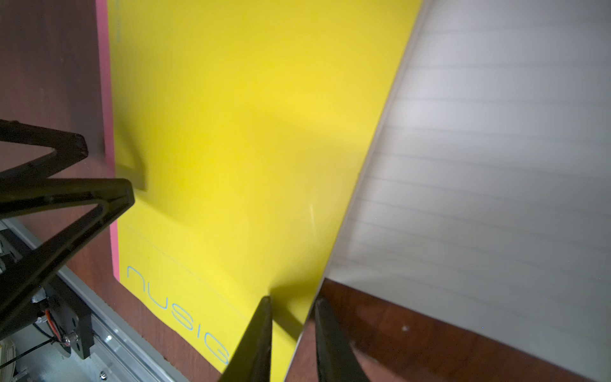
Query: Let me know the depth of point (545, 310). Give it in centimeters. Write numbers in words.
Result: Six centimetres.
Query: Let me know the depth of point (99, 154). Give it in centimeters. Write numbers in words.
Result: Fourteen centimetres.
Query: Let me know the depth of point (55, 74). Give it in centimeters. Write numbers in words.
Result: Fourteen centimetres.
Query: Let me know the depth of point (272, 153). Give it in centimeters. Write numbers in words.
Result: Eight centimetres.
